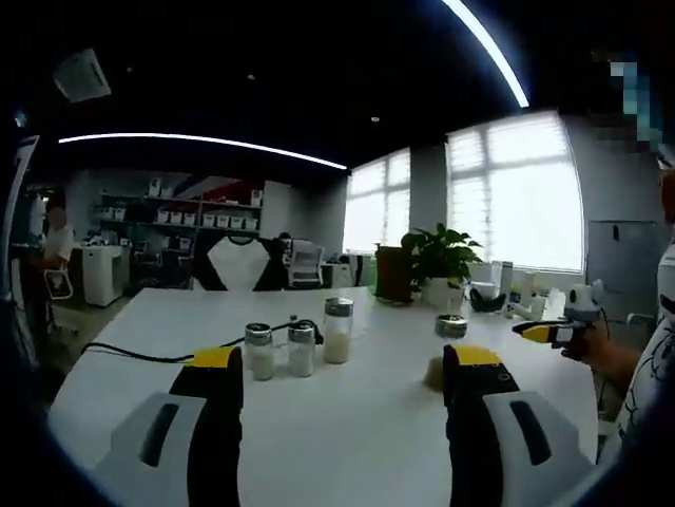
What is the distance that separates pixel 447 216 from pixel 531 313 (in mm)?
2165

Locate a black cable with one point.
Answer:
(136, 355)

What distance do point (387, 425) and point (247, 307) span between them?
2.035 feet

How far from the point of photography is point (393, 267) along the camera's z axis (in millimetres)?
1045

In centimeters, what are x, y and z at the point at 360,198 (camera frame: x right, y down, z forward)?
(30.4, -102.0, 419.8)

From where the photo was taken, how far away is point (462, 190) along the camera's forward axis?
244.2cm

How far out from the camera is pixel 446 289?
2.898 feet

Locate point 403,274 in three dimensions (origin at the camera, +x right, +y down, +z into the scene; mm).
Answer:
(274, 107, 1005)

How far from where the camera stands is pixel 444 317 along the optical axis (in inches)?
12.78

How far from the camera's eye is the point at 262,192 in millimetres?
4883

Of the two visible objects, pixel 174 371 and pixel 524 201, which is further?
pixel 524 201

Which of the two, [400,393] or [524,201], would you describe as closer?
[400,393]

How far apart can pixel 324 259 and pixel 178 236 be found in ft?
10.913

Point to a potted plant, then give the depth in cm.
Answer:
(443, 265), 89.2 cm

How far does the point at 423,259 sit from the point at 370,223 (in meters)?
3.010

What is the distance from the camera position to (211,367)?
80 mm

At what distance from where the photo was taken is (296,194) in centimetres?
544.6

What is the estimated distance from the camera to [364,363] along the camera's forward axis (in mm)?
403

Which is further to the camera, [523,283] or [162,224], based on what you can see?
[162,224]
